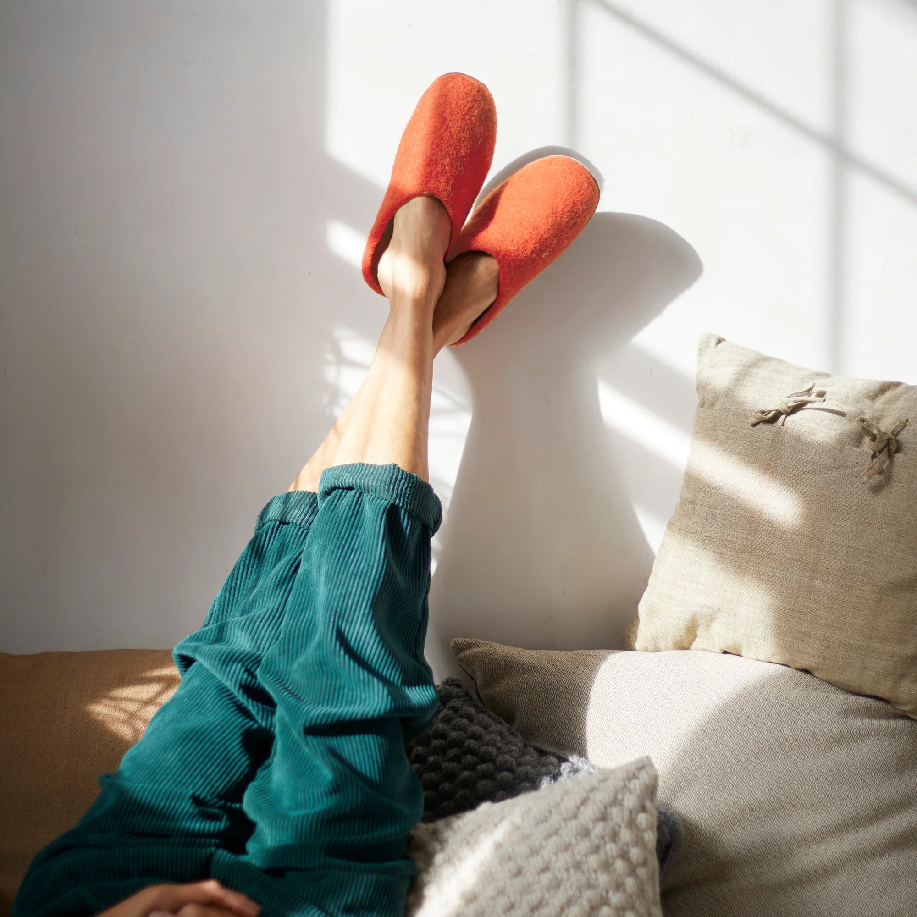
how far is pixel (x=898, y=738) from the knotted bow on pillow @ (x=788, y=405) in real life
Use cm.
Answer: 34.9
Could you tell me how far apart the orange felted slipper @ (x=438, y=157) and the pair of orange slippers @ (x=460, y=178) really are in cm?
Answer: 3.6
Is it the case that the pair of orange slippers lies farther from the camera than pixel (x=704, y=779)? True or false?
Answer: true
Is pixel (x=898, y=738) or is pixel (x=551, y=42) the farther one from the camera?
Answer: pixel (x=551, y=42)
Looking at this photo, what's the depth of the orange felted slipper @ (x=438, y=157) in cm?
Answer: 114.4
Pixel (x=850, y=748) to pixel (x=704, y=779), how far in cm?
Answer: 15.1
